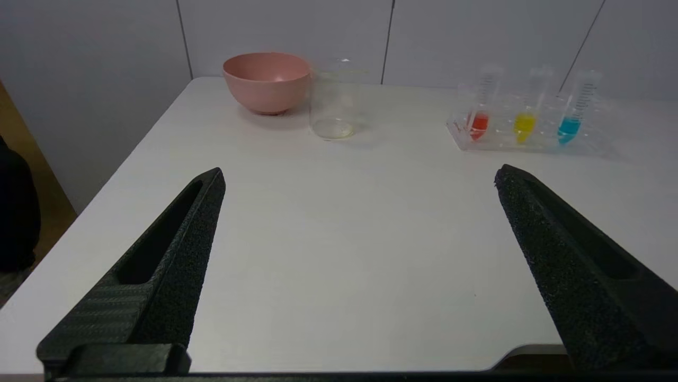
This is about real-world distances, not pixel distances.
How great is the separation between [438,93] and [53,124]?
0.88 metres

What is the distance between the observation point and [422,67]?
2.322ft

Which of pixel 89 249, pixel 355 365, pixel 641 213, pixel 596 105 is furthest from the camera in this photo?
pixel 596 105

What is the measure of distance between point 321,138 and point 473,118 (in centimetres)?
24.0

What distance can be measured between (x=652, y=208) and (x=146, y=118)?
0.94m

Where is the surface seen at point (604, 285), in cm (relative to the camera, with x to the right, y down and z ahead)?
(5.6, 2.0, 7.1)

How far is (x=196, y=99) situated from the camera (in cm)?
60.5

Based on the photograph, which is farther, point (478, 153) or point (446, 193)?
point (478, 153)

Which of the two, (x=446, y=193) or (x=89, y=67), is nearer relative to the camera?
(x=446, y=193)

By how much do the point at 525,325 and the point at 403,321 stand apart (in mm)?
109

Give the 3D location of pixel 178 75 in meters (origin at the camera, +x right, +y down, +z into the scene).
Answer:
(-0.334, -0.241, 0.723)

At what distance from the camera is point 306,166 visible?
0.47 m

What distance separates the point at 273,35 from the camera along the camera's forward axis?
2.197 ft

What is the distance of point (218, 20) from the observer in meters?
0.65

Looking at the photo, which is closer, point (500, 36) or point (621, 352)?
point (621, 352)

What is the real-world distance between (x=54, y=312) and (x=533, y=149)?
622 mm

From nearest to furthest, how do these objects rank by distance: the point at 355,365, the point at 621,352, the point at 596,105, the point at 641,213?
the point at 621,352
the point at 355,365
the point at 641,213
the point at 596,105

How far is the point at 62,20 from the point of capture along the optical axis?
2.141ft

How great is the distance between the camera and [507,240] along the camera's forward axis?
1.255 ft

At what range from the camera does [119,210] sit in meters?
0.39

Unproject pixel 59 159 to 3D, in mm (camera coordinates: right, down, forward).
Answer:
(-712, -75, 871)

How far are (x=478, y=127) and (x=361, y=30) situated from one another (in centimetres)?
30.1

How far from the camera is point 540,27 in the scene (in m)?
0.66
